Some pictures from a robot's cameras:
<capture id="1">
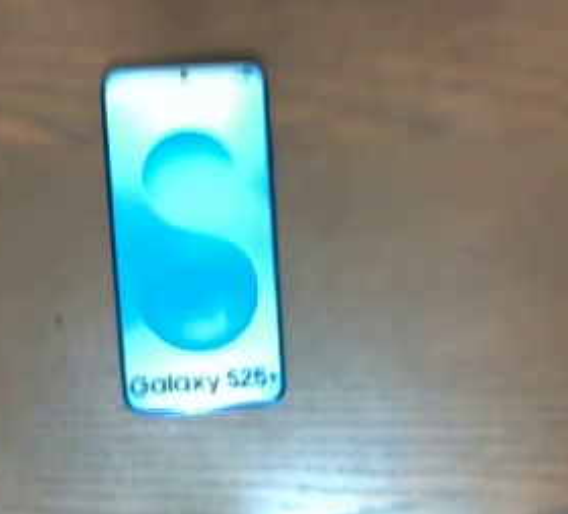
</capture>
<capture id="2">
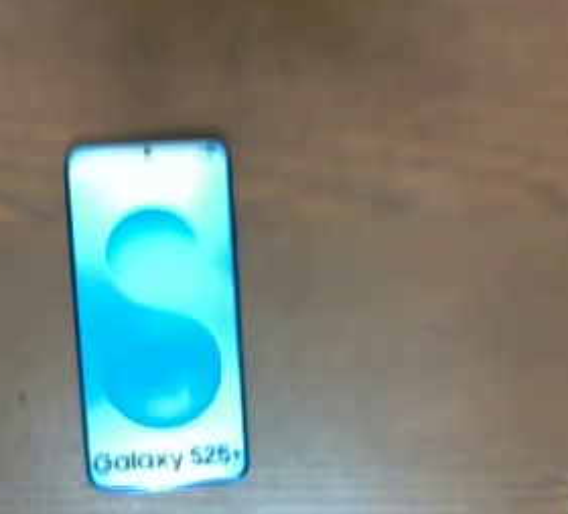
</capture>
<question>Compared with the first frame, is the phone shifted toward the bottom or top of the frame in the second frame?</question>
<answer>Bottom.</answer>
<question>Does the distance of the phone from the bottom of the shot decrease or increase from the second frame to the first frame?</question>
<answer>Increase.</answer>
